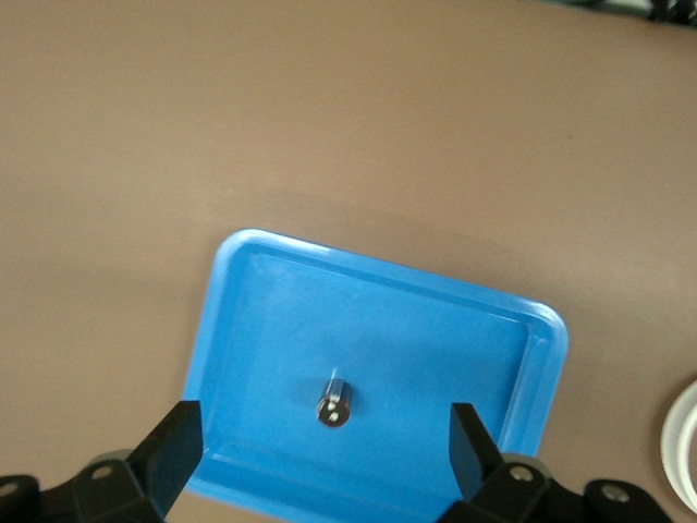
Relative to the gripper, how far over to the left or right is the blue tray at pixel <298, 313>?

Left: 0.042 metres.

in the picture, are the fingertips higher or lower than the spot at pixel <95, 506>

Higher.

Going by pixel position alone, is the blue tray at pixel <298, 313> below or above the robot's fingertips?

Above.

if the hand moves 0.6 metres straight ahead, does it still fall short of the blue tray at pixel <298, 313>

No.

